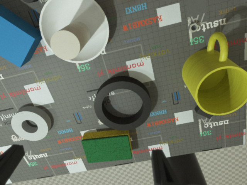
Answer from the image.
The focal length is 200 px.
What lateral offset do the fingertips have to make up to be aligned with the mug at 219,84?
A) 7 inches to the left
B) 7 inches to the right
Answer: B) 7 inches to the right
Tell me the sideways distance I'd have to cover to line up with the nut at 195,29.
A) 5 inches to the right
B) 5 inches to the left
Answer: A) 5 inches to the right
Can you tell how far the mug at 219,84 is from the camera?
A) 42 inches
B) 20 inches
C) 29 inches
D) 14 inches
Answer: D) 14 inches
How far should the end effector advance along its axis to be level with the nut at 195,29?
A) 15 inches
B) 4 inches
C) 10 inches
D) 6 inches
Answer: C) 10 inches
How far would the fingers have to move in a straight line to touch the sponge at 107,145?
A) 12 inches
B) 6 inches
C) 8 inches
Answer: A) 12 inches
